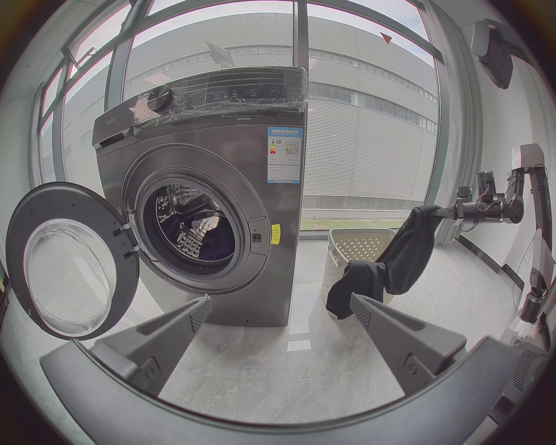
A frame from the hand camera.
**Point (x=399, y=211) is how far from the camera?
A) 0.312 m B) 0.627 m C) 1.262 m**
C

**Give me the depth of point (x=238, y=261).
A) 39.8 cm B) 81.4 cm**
A

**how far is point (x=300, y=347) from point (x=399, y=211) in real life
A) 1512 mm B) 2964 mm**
A

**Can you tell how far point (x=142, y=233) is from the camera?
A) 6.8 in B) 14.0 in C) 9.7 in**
B

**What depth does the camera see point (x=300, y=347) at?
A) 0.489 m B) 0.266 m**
A

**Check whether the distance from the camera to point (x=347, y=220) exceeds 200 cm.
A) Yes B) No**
B

